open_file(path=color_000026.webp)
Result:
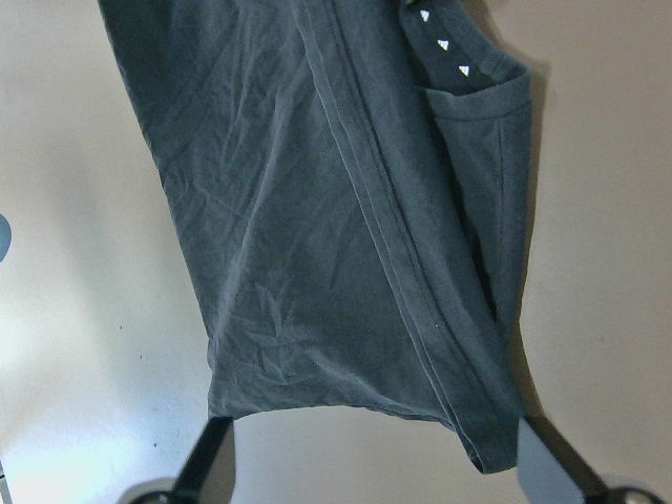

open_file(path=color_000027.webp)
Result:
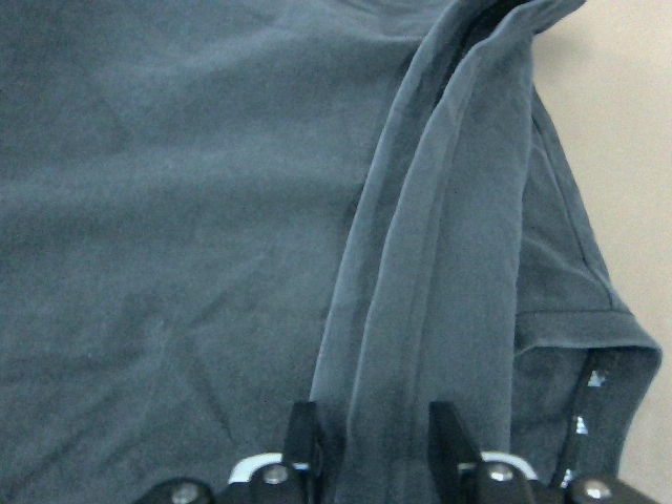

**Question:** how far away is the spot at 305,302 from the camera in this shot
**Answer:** It's about 18.8cm away.

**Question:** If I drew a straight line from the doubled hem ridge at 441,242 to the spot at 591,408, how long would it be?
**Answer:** Just about 9.1cm.

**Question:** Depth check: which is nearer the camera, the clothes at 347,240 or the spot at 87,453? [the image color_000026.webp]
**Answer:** The clothes at 347,240 is the nearer one.

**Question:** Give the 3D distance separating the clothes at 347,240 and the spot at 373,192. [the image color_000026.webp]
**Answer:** Estimated: 5.7cm.

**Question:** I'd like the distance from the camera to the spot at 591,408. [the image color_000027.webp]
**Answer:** The camera is 19.6cm from the spot at 591,408.

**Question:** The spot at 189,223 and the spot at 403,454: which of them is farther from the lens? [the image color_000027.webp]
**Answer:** The more distant is the spot at 189,223.

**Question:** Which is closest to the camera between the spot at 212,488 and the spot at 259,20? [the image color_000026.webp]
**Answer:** The spot at 212,488 is closer.

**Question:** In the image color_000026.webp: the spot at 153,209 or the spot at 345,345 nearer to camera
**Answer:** The spot at 345,345 is closer.

